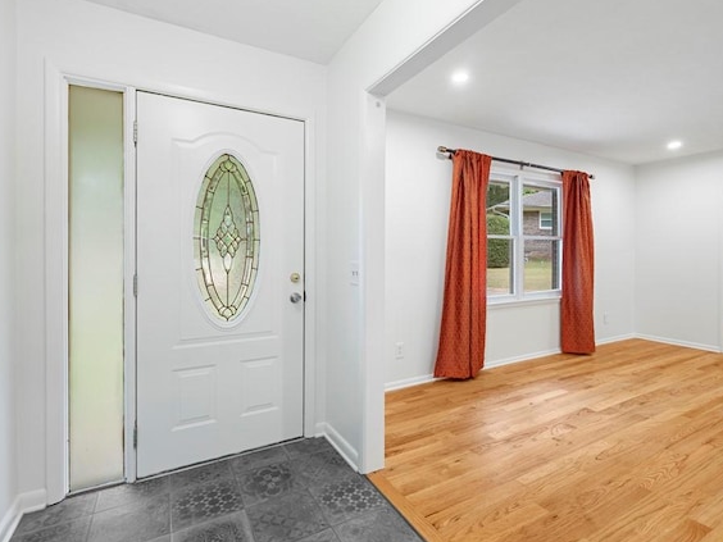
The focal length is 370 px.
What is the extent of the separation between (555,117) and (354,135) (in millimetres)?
2325

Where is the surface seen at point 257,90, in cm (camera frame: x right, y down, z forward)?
(-64, -112, 226)

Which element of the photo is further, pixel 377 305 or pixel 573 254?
pixel 573 254

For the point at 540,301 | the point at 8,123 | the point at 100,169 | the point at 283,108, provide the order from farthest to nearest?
the point at 540,301 → the point at 283,108 → the point at 100,169 → the point at 8,123

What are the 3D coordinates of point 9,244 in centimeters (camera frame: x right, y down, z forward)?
(-156, -12, 168)

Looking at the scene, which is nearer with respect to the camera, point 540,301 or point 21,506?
point 21,506

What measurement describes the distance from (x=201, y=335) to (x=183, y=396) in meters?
0.35

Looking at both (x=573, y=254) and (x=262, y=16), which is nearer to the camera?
(x=262, y=16)

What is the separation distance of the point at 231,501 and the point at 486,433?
163 centimetres

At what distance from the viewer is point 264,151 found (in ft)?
7.49

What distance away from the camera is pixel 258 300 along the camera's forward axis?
2.30 metres

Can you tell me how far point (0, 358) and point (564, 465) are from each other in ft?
9.36

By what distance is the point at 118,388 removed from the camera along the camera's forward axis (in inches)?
79.4

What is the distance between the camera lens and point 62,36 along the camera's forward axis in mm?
1826

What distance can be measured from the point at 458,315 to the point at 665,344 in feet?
11.4

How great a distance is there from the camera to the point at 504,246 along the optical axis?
411cm

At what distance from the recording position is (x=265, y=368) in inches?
92.4

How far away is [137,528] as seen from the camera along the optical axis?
1.70 metres

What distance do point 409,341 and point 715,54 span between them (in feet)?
9.83

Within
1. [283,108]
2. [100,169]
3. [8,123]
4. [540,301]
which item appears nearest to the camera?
[8,123]

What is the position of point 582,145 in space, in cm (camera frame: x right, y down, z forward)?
(261, -148, 420)

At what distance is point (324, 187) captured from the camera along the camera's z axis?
8.03ft

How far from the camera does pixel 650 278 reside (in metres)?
5.01
